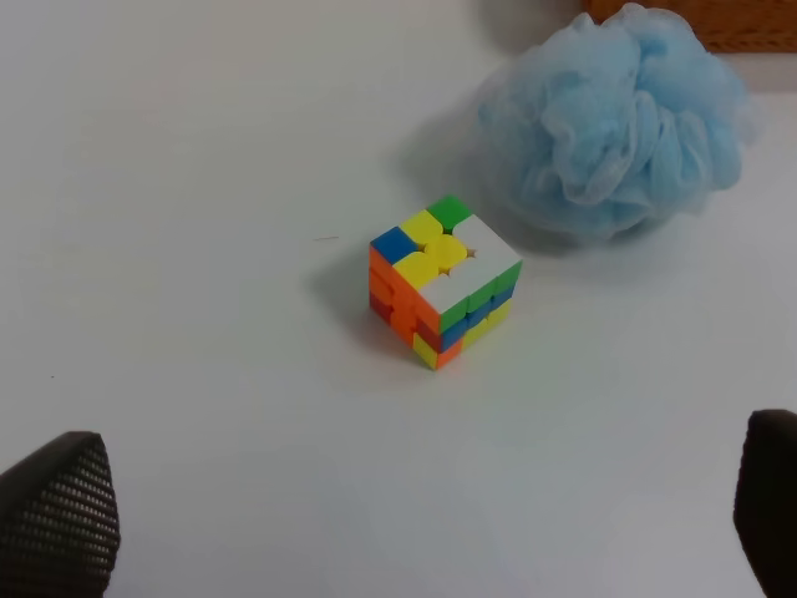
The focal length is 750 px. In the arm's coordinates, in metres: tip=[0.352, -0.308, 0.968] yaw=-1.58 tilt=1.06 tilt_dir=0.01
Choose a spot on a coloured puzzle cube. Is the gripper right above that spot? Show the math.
Coloured puzzle cube: at (438, 280)
Going straight down, the gripper lands: below the picture
Error right in the picture ≈ 0.009 m
Error up in the picture ≈ 0.133 m
Picture right, in the arm's axes = (cos(yaw), sin(yaw)) = (cos(-1.58), sin(-1.58)) = (-0.009, -1.000)
Picture up, in the arm's axes = (-sin(yaw), cos(yaw)) = (1.000, -0.009)
Move = error right × picture right + error up × picture up = 0.009 × (-0.009, -1.000) + 0.133 × (1.000, -0.009) = (0.133, -0.010) m
Target = tip + move = (0.352, -0.308) + (0.133, -0.010) = (0.485, -0.318) m
Length of the move = √(0.133² + (-0.010)²) = 0.133 m
Lined up (within 0.02 m)? 0.133 ≥ 0.02, so no
